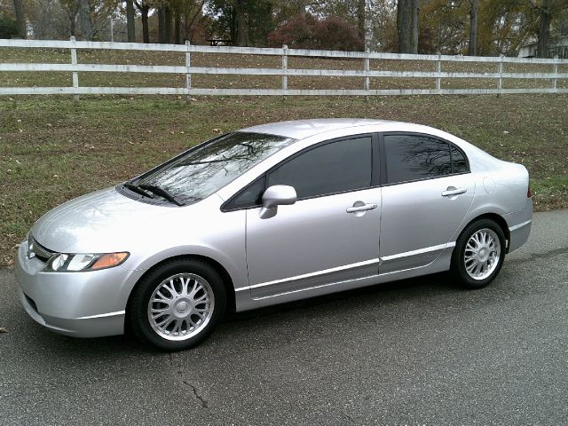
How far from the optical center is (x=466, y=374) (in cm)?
358

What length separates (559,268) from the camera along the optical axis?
5.72 metres

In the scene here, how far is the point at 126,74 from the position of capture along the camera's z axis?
1634cm

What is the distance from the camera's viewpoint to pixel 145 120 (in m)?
11.2

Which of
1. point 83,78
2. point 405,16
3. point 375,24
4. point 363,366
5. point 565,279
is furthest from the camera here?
point 375,24

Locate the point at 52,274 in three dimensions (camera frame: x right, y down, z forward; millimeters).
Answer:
(-1489, 397, 3553)

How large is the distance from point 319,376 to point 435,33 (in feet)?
173

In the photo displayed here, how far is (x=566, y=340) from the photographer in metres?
4.09

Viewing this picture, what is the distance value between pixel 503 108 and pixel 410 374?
13.7m

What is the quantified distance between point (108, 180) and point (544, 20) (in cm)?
3750

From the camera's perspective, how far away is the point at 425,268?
4859 mm

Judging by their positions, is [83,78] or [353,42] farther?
[353,42]

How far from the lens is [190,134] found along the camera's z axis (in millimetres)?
10539

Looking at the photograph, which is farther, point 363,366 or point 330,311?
point 330,311

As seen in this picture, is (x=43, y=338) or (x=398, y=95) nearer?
(x=43, y=338)

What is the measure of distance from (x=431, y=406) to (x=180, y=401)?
147 cm

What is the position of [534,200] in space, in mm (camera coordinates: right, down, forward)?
(4019, -206, 8844)

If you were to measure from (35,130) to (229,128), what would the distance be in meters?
3.59

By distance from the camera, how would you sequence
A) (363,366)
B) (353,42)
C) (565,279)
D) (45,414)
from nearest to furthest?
(45,414) → (363,366) → (565,279) → (353,42)

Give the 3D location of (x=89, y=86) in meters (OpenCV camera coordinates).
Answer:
(-4.93, -3.20, 13.95)

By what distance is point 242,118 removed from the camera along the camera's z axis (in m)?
11.9

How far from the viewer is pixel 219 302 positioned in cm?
395

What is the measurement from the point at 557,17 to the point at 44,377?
4321 cm
